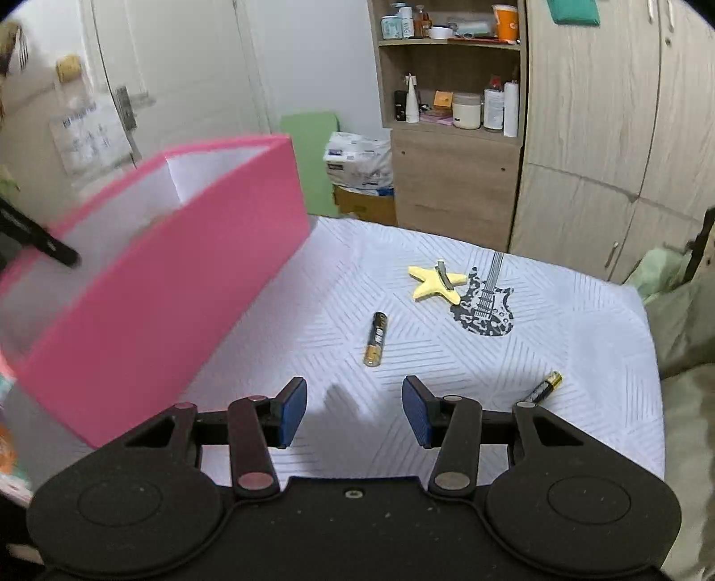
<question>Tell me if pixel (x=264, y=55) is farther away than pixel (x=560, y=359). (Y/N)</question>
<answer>Y</answer>
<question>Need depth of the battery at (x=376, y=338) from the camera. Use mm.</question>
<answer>229</answer>
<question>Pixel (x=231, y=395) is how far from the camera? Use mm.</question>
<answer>205</answer>
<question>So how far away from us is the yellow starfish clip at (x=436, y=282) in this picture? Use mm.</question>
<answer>258</answer>
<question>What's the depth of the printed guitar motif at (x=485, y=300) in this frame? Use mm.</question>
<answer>251</answer>
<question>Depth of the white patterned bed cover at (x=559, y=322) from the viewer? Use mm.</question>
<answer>224</answer>
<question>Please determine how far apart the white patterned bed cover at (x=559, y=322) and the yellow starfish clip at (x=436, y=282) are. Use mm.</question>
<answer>105</answer>
